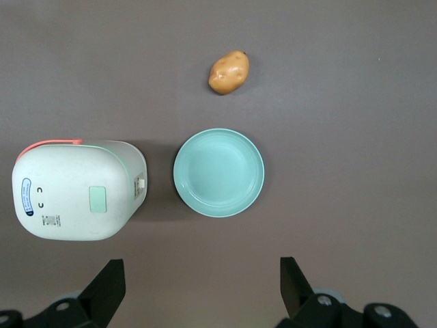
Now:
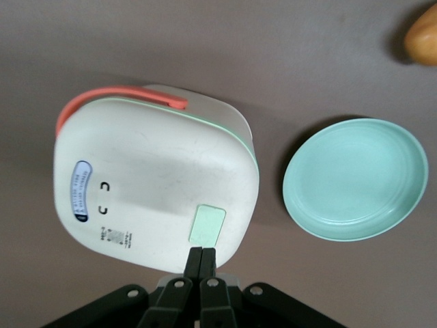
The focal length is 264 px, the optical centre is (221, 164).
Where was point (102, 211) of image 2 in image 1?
[41, 205]
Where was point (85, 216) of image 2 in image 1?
[32, 212]
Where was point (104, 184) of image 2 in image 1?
[39, 189]
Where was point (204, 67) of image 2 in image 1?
[109, 125]
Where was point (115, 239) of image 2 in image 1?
[50, 222]
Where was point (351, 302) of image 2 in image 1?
[267, 268]
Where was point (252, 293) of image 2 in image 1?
on the gripper
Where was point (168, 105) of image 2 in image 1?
[72, 143]
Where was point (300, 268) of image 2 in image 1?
[217, 249]
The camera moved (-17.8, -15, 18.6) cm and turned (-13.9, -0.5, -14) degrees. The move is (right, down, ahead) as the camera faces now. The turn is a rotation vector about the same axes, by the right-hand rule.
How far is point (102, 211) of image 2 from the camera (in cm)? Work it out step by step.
In image 1: (41, 205)
Lens distortion: small
With the camera's turn undone = (41, 205) rotated by (13.9, 0.5, 14) degrees = (45, 96)
Shift in y = 96 - 211 = -115 px
Pixels from centre = 96 - 164 = -68 px
Depth = (focal length · move down - pixels from centre · move ahead) / shift = (264 · (-15) - (-68) · 18.6) / (-115) = (-3960 - (-1264.8)) / (-115) = -2695.2 / (-115) = 23.4 cm
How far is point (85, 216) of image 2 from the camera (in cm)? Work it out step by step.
In image 1: (32, 212)
Lens distortion: small
With the camera's turn undone = (32, 212) rotated by (13.9, 0.5, 14) degrees = (36, 101)
Shift in y = 101 - 216 = -115 px
Pixels from centre = 101 - 164 = -63 px
Depth = (focal length · move down - pixels from centre · move ahead) / shift = (264 · (-15) - (-63) · 18.6) / (-115) = (-3960 - (-1171.8)) / (-115) = -2788.2 / (-115) = 24.2 cm
